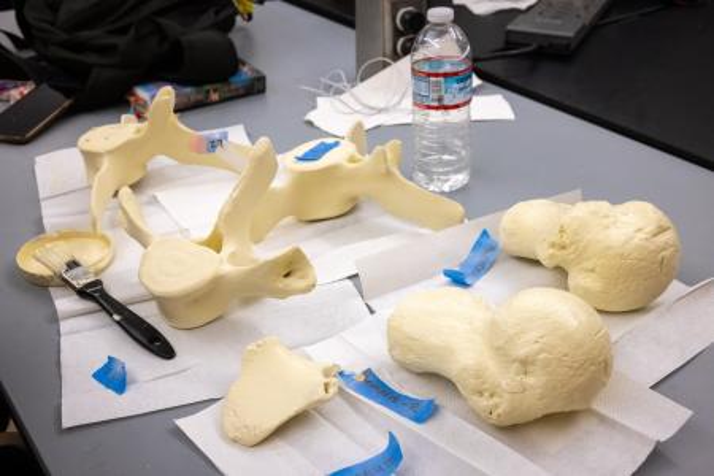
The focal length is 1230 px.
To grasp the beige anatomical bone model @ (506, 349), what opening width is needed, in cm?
10 centimeters
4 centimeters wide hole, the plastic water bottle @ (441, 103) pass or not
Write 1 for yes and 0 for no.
0
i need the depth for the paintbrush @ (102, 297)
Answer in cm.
112 centimeters from the camera.
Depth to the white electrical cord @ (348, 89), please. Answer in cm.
I'd estimate 153 centimeters.
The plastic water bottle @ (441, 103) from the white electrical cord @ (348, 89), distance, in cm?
Somewhere around 29 centimeters.
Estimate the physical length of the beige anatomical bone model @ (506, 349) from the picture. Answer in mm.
About 177 millimeters.
